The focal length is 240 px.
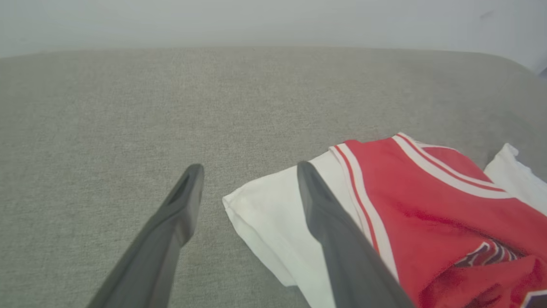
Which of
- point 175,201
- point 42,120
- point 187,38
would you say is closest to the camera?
point 175,201

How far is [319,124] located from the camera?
27.8 centimetres

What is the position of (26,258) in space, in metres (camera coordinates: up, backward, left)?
(-0.078, -0.159, 0.185)

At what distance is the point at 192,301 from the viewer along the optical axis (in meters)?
0.163

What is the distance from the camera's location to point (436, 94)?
353 mm

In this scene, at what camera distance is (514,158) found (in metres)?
0.296

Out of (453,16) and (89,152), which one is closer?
(89,152)

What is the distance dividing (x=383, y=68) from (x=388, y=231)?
0.284 metres

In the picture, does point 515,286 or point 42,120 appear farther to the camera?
point 42,120

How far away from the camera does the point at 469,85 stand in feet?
1.280

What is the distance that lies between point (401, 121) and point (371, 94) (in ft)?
0.184

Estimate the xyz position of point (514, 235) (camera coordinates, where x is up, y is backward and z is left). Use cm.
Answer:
(-6.8, -19.6, -20.2)

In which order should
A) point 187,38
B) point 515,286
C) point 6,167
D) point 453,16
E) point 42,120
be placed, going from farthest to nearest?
1. point 453,16
2. point 187,38
3. point 42,120
4. point 6,167
5. point 515,286

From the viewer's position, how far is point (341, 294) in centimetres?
6.2

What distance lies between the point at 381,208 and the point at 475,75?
1.260 feet

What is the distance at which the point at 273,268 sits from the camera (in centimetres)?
18.2

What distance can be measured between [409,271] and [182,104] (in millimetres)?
271

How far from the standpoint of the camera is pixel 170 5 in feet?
1.456

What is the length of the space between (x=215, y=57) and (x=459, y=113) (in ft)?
1.169

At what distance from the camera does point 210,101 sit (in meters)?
0.278

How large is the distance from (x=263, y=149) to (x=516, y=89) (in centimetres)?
48.9

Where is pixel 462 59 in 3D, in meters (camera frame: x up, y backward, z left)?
(0.187, -0.466, -0.372)

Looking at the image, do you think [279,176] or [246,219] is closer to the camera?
[246,219]
